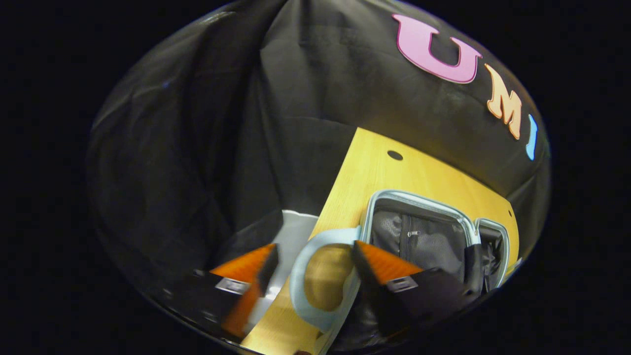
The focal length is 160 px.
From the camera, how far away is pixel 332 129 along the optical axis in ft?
1.83

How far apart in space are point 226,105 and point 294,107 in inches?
9.52

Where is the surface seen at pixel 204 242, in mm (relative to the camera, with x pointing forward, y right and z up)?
(459, -434, -278)

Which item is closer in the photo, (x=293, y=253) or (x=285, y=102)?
(x=285, y=102)

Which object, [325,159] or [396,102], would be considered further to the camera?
[325,159]

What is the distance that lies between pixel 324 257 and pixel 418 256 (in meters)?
0.14

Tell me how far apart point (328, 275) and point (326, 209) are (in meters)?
0.12

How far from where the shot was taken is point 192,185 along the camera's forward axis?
14.35 inches

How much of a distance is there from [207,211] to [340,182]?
0.47 metres

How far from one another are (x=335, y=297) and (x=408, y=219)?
16.9cm

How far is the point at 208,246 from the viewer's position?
1.585ft

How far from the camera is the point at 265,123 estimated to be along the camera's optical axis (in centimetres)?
53.9

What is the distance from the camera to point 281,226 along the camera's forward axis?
0.92 metres

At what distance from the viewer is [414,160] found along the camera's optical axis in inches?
17.23

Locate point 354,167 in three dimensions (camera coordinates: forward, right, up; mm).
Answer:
(362, 92, 34)

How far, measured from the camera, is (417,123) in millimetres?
429

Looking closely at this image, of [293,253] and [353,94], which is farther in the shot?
[293,253]

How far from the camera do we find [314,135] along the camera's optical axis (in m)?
0.59

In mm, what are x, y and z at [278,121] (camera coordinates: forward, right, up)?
(550, -138, 255)

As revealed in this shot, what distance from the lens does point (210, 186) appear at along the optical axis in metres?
0.44

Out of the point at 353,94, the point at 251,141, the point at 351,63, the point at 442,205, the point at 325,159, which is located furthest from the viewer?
the point at 325,159

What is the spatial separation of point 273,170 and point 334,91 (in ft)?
1.53

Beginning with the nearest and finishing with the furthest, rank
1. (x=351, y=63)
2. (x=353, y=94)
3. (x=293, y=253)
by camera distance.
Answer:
(x=351, y=63), (x=353, y=94), (x=293, y=253)
